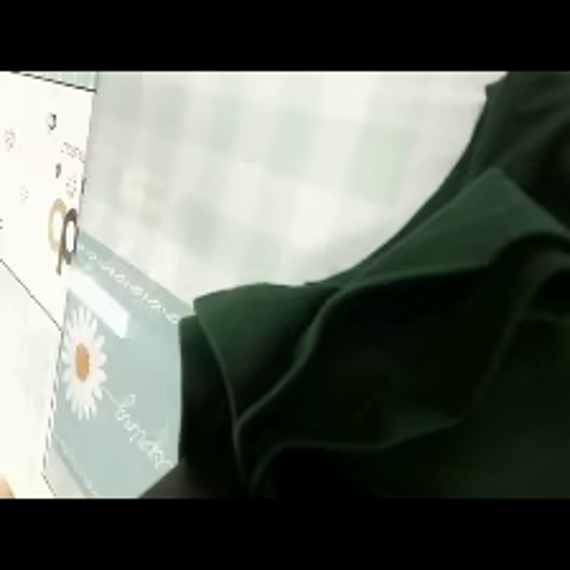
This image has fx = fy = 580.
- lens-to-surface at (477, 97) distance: 26.2cm
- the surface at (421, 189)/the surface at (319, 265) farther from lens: The surface at (319, 265)
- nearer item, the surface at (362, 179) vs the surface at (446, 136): The surface at (446, 136)
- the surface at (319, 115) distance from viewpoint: 34.5cm
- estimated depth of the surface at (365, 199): 31.5cm
